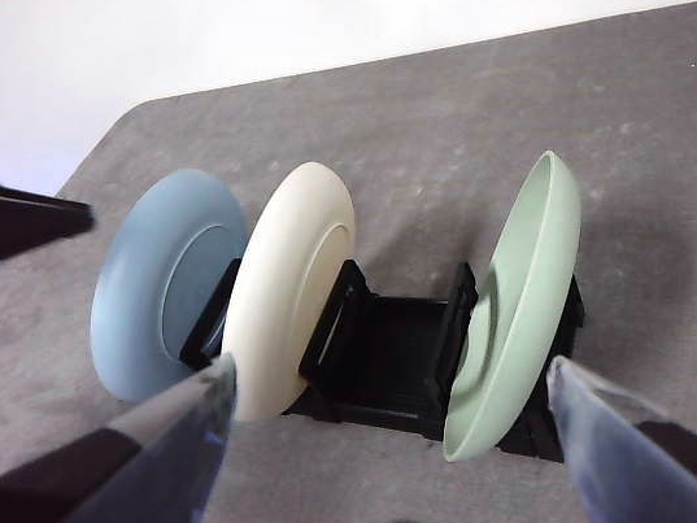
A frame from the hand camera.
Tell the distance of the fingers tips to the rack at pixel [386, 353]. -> The gap is 36.4 cm.
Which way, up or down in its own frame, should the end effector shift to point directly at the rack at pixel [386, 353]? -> In the gripper's frame, the vertical direction toward the rack at pixel [386, 353] is down.
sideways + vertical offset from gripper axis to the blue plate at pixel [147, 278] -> The gripper should go 17.8 cm to the left and 9.1 cm down.
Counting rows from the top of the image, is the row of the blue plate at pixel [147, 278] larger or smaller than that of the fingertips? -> The row number is smaller for the blue plate at pixel [147, 278].
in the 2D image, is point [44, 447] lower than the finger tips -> Yes.
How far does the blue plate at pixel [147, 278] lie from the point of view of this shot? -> 42.1 cm, roughly.
